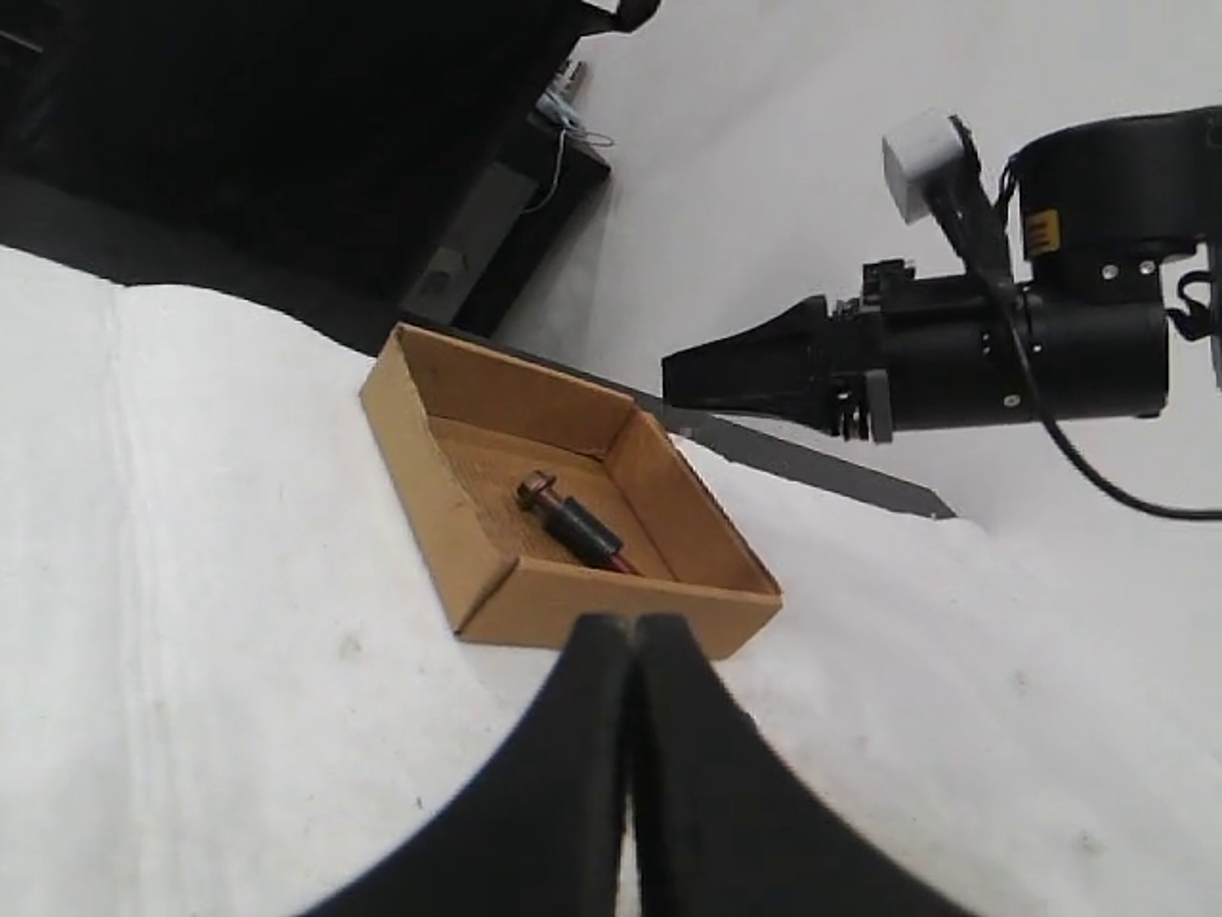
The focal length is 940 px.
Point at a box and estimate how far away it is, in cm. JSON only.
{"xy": [461, 516], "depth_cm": 34.2}
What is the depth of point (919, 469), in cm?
94.8
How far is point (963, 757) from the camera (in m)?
0.496
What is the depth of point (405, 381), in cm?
39.5
